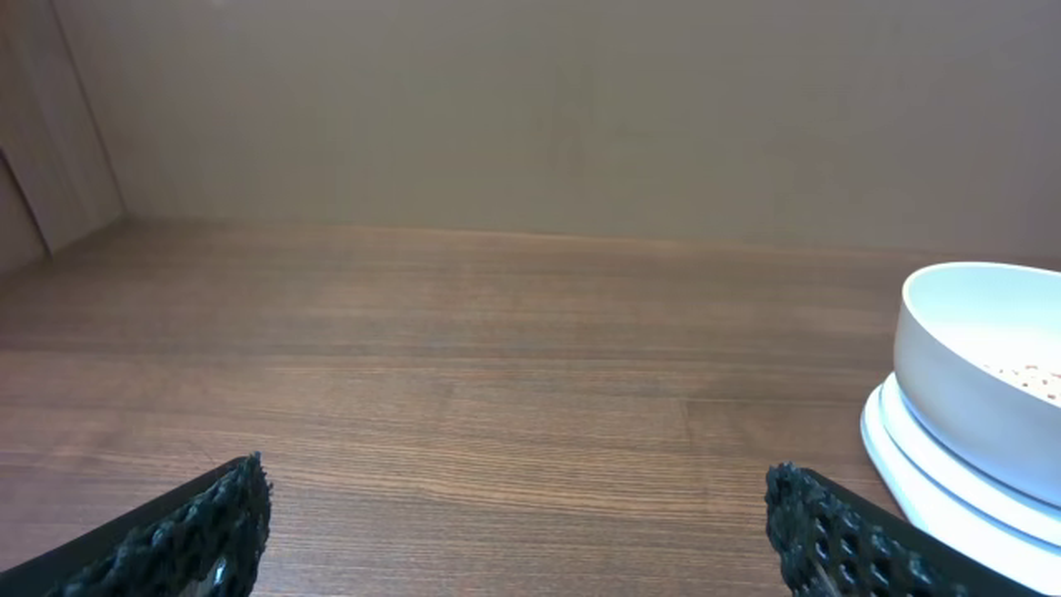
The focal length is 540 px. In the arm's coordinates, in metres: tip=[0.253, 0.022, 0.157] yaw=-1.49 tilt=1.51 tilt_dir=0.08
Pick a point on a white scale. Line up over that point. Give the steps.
White scale: at (978, 514)
Where the gripper would land: below the image
Error right in the image ≈ 0.225 m
Error up in the image ≈ 0.112 m
Image right, in the arm's axes = (cos(yaw), sin(yaw)) = (cos(-1.49), sin(-1.49)) = (0.081, -0.997)
Image up, in the arm's axes = (-sin(yaw), cos(yaw)) = (0.997, 0.081)
Move = error right * image right + error up * image up = 0.225 * (0.081, -0.997) + 0.112 * (0.997, 0.081) = (0.130, -0.215) m
Goal = tip + move = (0.253, 0.022) + (0.130, -0.215) = (0.383, -0.193) m
Length of the move = sqrt(0.130^2 + (-0.215)^2) = 0.251 m
Lined up already (within 0.02 m)? 0.251 >= 0.02, so no
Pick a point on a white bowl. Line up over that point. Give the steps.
White bowl: at (982, 307)
Where the gripper would land: below the image
Error right in the image ≈ 0.291 m
Error up in the image ≈ 0.230 m
Image right, in the arm's axes = (cos(yaw), sin(yaw)) = (cos(-1.49), sin(-1.49)) = (0.081, -0.997)
Image up, in the arm's axes = (-sin(yaw), cos(yaw)) = (0.997, 0.081)
Move = error right * image right + error up * image up = 0.291 * (0.081, -0.997) + 0.230 * (0.997, 0.081) = (0.253, -0.271) m
Goal = tip + move = (0.253, 0.022) + (0.253, -0.271) = (0.506, -0.249) m
Length of the move = sqrt(0.253^2 + (-0.271)^2) = 0.371 m
Lined up already (within 0.02 m)? 0.371 >= 0.02, so no
